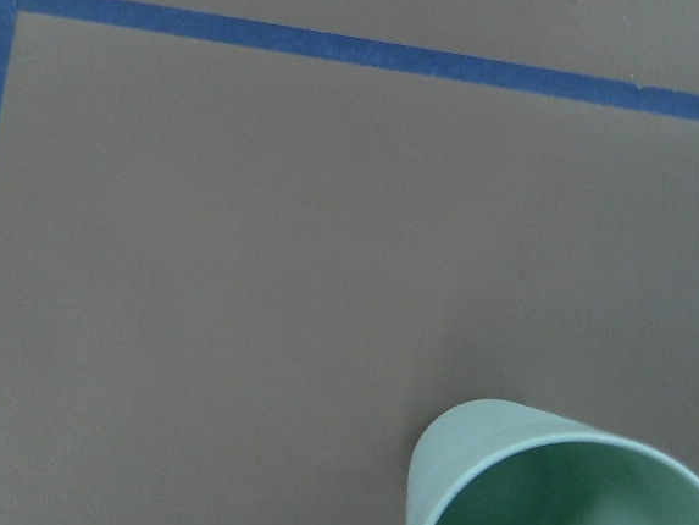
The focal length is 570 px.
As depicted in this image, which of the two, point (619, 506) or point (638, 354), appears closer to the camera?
point (619, 506)

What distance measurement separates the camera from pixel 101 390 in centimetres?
20.7

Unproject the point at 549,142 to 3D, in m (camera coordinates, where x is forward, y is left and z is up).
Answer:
(0.208, -0.073, 0.044)

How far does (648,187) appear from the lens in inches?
8.18

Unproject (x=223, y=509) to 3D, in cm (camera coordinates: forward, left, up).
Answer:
(20.6, 4.6, -9.1)

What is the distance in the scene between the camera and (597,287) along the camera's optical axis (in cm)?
20.7

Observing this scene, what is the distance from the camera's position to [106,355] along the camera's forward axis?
207 millimetres

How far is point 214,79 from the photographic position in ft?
0.68

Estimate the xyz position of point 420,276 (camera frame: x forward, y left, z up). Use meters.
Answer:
(0.207, -0.026, -0.005)

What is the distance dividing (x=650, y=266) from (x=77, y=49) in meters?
0.23

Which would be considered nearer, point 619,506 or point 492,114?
point 619,506

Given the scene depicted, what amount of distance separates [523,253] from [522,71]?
0.07 m

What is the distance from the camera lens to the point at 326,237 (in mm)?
208

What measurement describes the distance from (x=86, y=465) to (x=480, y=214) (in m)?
0.17

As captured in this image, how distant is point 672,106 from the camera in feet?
0.68

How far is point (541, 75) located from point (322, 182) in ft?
0.29

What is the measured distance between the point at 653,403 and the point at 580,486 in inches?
1.65

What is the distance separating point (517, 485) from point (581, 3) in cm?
17.6

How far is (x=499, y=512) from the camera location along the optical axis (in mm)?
204

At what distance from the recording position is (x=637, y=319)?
0.679ft
